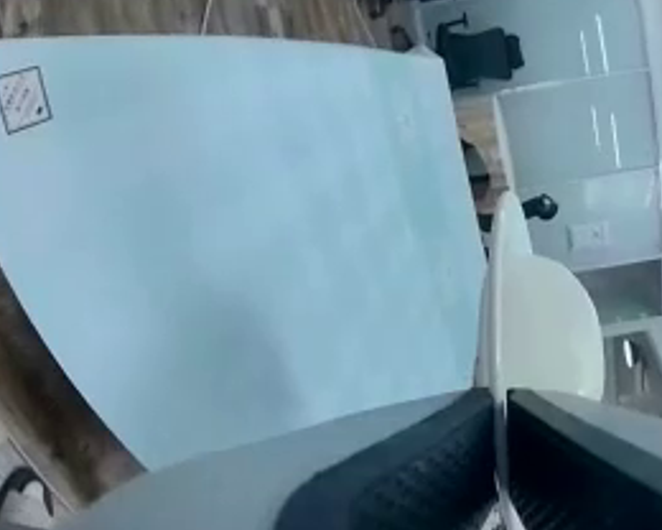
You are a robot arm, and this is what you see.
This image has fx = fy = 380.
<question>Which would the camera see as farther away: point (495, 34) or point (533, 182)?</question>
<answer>Point (533, 182)</answer>
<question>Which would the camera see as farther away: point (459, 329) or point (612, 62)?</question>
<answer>Point (612, 62)</answer>
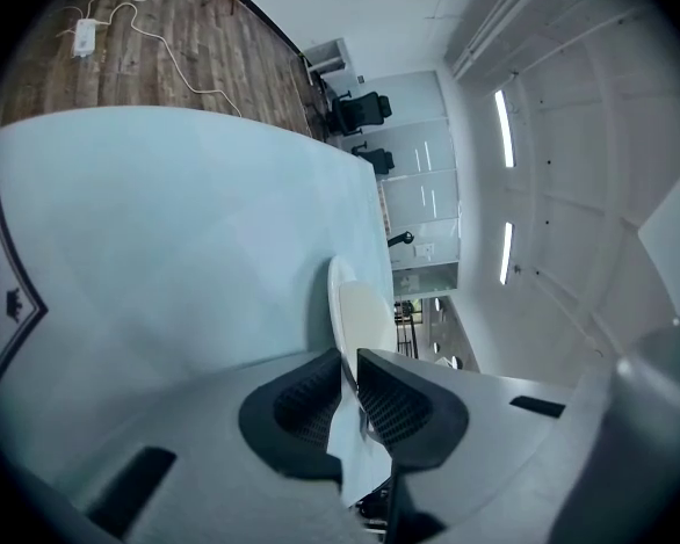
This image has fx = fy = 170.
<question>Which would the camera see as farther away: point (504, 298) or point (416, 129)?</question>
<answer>Point (504, 298)</answer>
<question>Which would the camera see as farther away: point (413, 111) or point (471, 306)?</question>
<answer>Point (471, 306)</answer>
